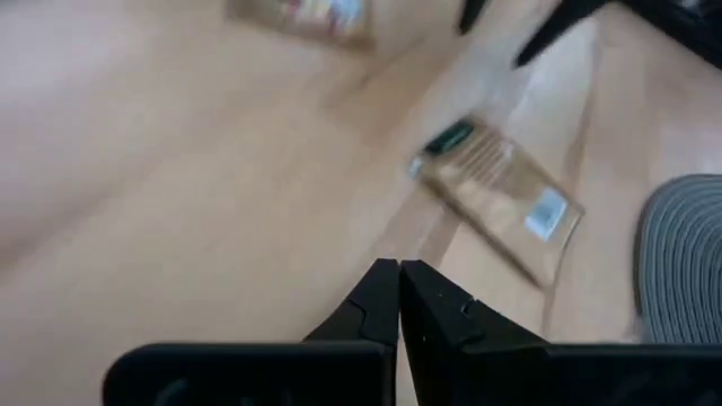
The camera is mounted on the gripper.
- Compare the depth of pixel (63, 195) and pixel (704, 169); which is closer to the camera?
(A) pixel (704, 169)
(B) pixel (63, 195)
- B
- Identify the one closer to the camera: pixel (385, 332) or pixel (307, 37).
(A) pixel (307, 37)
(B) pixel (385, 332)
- B
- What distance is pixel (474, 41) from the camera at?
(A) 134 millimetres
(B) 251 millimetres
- B
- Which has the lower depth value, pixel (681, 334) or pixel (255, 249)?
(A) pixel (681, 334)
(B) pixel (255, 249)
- B
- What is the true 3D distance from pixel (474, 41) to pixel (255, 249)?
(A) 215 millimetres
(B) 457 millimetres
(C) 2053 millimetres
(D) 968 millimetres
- A
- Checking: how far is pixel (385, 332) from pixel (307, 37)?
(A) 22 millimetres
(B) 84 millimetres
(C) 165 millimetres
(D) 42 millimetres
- C
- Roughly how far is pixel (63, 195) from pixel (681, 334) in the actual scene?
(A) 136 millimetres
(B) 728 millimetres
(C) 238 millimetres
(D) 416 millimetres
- C
